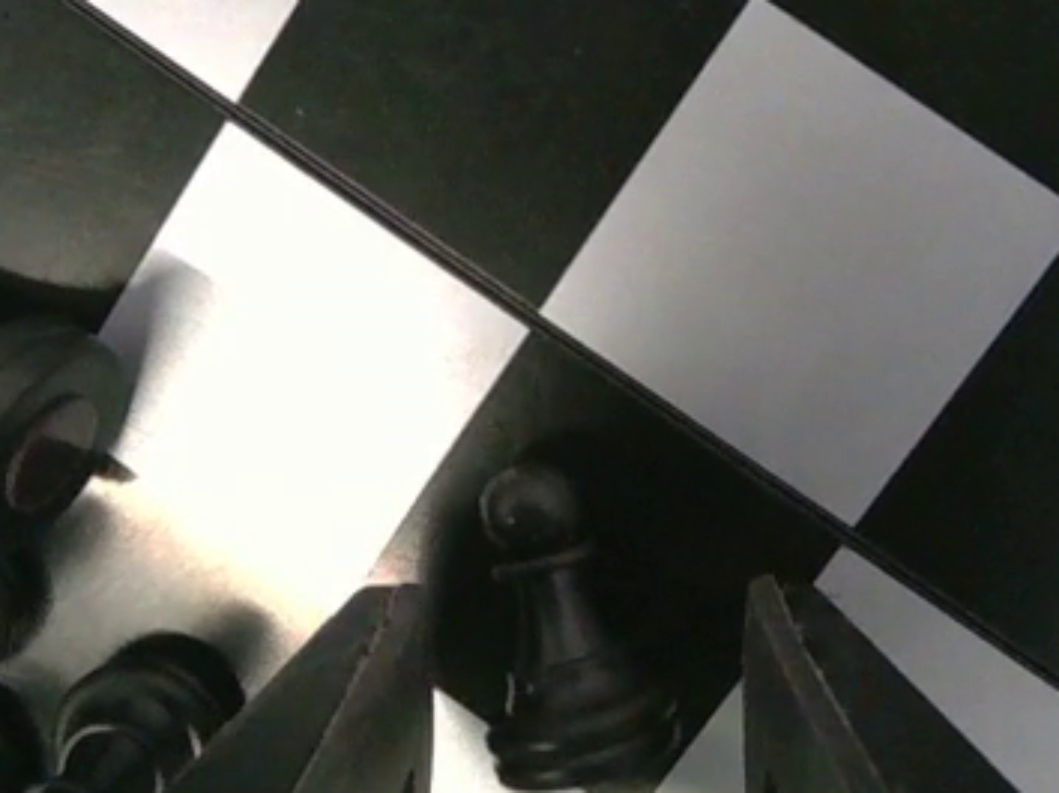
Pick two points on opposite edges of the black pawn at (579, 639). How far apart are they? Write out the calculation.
Physical span ≈ 2.3 cm
Edges: (574, 490), (585, 786)
Apparent span = √((585 − 574)² + (786 − 490)²) = 296 px
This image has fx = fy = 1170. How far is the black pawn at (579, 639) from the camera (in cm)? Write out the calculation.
Depth = focal length × physical span / apparent span = 1170 × 2.3 / 296 = 9.1 cm
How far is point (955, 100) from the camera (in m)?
0.092
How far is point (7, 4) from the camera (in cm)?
10.2
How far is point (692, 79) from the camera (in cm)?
9.5
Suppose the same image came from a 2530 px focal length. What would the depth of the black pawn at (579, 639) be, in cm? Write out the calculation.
Depth = focal length × physical span / apparent span = 2530 × 2.3 / 296 = 19.7 cm
